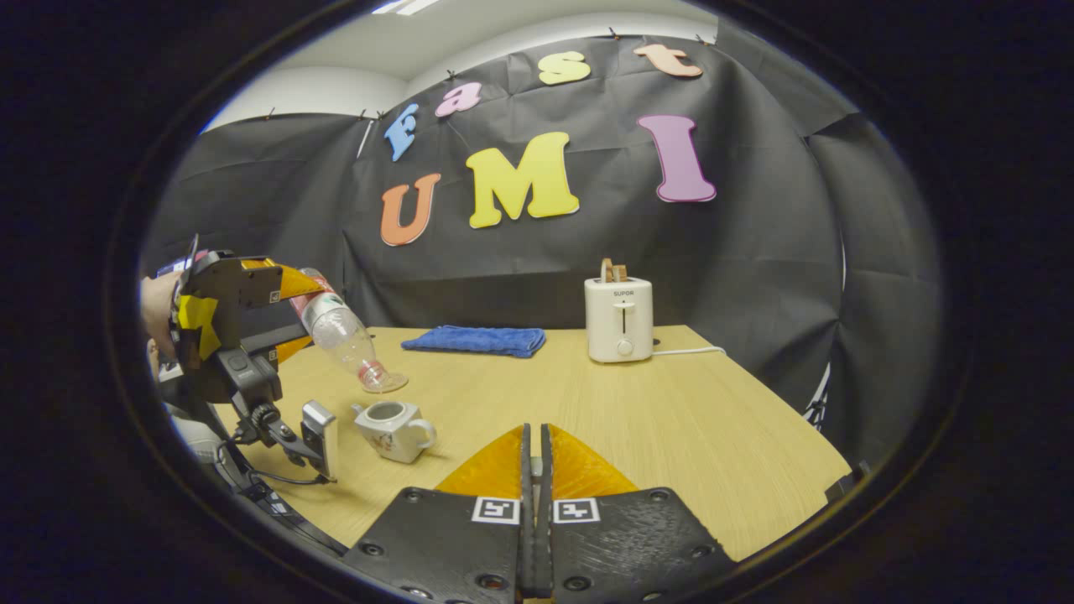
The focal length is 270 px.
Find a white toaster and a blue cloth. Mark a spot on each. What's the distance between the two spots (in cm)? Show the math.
White toaster: pixel (617, 299), depth ≈ 45.3 cm
Blue cloth: pixel (497, 341), depth ≈ 61.6 cm
Offset across the image ≈ 25.4 cm
Depth offset = 61.6 − 45.3 = 16.3 cm
Total distance = √(offset across the image² + depth offset²) = √(25.4² + 16.3²) = 30.2 cm
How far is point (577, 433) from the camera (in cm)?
27.2
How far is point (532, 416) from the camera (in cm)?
32.0
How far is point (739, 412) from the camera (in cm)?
24.2
